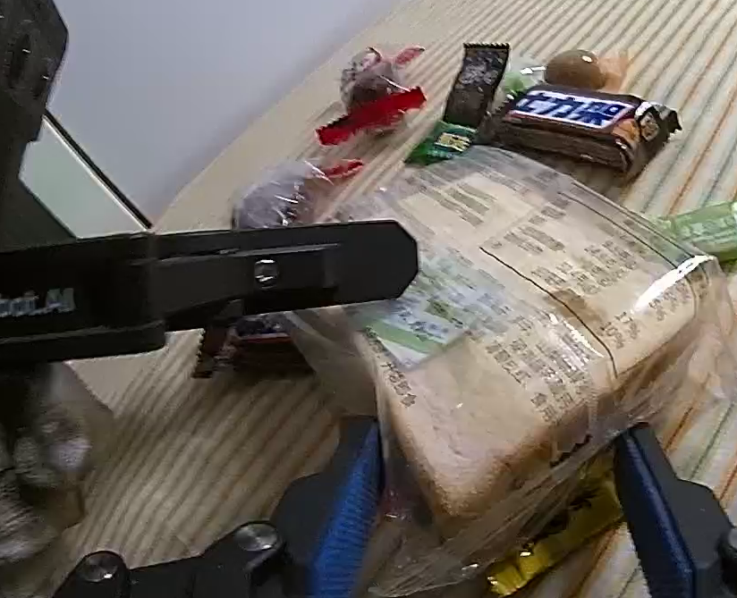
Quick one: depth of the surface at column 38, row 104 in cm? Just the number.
17.6
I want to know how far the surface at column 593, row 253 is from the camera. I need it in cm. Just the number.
11.1
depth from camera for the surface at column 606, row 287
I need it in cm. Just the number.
10.3
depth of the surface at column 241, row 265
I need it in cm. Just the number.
11.6
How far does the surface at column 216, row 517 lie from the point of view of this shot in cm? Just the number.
16.8
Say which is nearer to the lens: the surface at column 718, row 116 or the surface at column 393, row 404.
surface at column 393, row 404
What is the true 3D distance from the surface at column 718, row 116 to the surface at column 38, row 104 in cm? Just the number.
25.9
